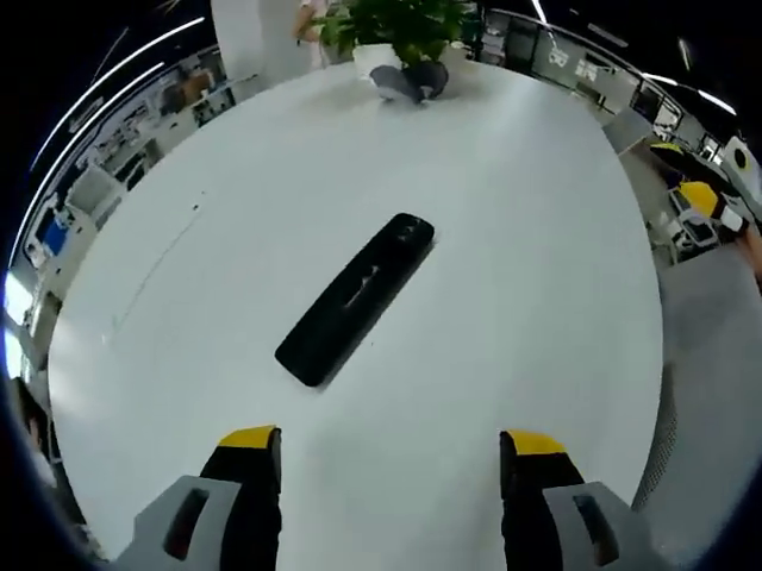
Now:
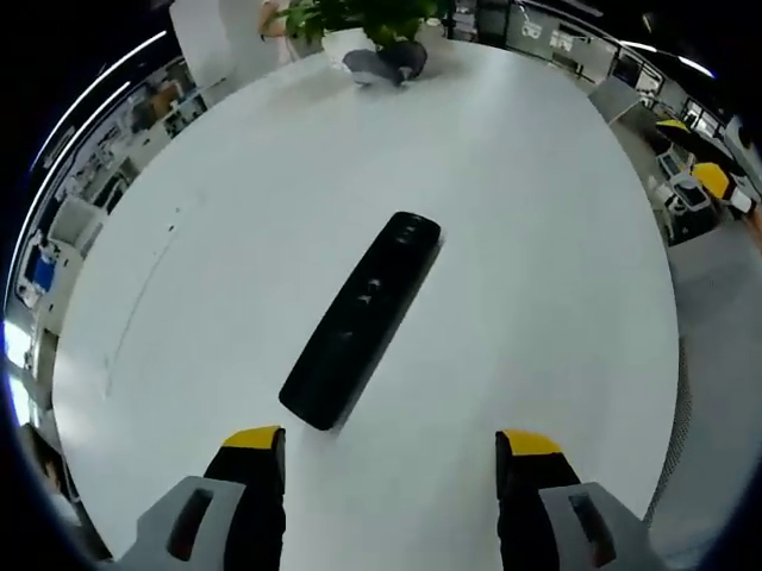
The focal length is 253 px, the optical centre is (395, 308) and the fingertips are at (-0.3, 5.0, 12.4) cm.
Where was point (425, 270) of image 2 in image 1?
[416, 265]
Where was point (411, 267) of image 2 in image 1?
[404, 260]
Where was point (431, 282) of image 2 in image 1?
[421, 276]
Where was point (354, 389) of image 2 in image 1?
[342, 354]
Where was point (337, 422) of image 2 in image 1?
[325, 383]
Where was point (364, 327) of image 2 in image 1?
[360, 303]
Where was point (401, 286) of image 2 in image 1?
[393, 275]
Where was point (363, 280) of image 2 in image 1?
[364, 265]
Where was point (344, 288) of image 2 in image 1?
[344, 271]
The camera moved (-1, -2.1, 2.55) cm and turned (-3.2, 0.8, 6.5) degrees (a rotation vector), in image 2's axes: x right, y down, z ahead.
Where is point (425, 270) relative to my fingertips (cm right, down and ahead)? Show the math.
In image 1: (416, 265)
Lens distortion: small
Corrected for the turn = (416, 265) rotated by (3.2, -0.8, -6.5) degrees = (407, 248)
Disparity in y = 248 - 270 = -22 px
Pixels from centre = 248 - 308 = -60 px
Depth = (focal length * move down - pixels from centre * move ahead) / disparity = (253 * (-2.1) - (-60) * 2.55) / (-22) = (-531.3 - (-153)) / (-22) = -378.3 / (-22) = 17.2 cm
Right of the camera = (x - centre x) * depth / focal length = (425 - 395) * 17.2 / 253 = 2.0 cm
Down from the camera = (y - centre y) * depth / focal length = (270 - 308) * 17.2 / 253 = -2.6 cm
Offset = (right, down, depth) - fingertips = (2.0, -2.6, 17.2) - (-0.3, 5.0, 12.4) = (2.3, -7.6, 4.8) cm
Is that point where the fingertips would close? no
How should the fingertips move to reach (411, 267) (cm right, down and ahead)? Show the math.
In image 1: (404, 260)
Lens distortion: small
Corrected for the turn = (404, 260) rotated by (3.2, -0.8, -6.5) degrees = (394, 245)
Disparity in y = 245 - 267 = -22 px
Pixels from centre = 245 - 308 = -63 px
Depth = (focal length * move down - pixels from centre * move ahead) / disparity = (253 * (-2.1) - (-63) * 2.55) / (-22) = (-531.3 - (-160.65)) / (-22) = -370.65 / (-22) = 16.8 cm
Right of the camera = (x - centre x) * depth / focal length = (411 - 395) * 16.8 / 253 = 1.1 cm
Down from the camera = (y - centre y) * depth / focal length = (267 - 308) * 16.8 / 253 = -2.7 cm
Offset = (right, down, depth) - fingertips = (1.1, -2.7, 16.8) - (-0.3, 5.0, 12.4) = (1.4, -7.7, 4.4) cm
Is that point where the fingertips would close? no
